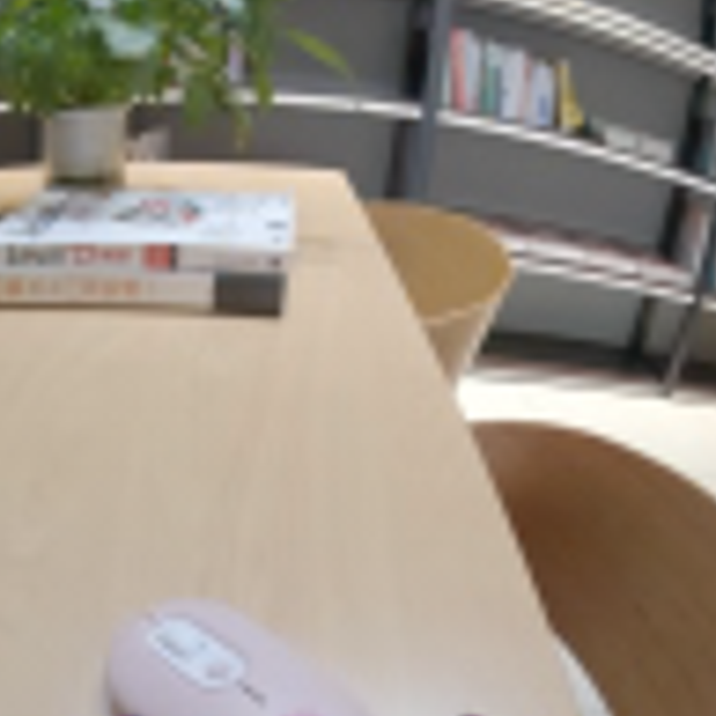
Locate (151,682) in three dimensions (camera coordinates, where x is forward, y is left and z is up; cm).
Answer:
(17.1, 6.2, -9.7)

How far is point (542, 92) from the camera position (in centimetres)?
193.9

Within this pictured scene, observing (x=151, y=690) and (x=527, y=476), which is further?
(x=527, y=476)

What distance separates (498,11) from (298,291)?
1840 millimetres

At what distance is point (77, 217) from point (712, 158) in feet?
7.459

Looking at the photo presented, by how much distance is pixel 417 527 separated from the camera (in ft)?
1.000

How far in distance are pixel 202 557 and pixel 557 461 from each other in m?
0.294

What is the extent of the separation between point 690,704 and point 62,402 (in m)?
0.447

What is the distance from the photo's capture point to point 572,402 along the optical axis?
2187 mm

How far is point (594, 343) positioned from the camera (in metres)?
2.576

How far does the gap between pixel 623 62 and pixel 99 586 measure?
243.0 centimetres

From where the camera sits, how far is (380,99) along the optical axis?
1860mm

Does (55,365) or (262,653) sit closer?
(262,653)

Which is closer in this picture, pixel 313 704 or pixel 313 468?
pixel 313 704

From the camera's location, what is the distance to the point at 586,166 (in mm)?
2262

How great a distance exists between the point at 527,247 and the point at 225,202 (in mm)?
1577

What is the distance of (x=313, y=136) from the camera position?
209.0cm

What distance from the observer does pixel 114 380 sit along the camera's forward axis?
1.272 feet

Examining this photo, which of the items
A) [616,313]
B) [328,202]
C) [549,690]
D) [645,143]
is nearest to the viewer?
[549,690]

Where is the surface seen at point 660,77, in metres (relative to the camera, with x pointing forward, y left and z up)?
(2.073, -1.152, 1.109)

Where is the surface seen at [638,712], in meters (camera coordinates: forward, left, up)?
(0.379, -0.209, -0.239)

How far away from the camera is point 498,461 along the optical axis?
476 mm

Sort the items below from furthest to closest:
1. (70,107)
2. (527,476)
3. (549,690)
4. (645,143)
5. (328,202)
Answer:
1. (645,143)
2. (328,202)
3. (70,107)
4. (527,476)
5. (549,690)
